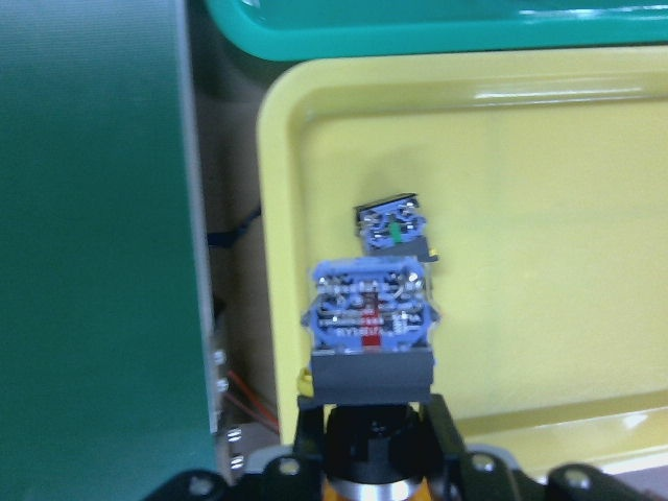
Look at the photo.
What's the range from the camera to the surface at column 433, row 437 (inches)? 5.2 inches
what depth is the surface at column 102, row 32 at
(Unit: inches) 7.5 inches
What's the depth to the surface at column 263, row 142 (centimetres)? 24.8 centimetres
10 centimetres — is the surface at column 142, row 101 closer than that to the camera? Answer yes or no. No
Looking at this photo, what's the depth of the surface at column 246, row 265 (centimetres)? 28.6 centimetres
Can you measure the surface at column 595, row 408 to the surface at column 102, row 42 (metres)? 0.361 metres
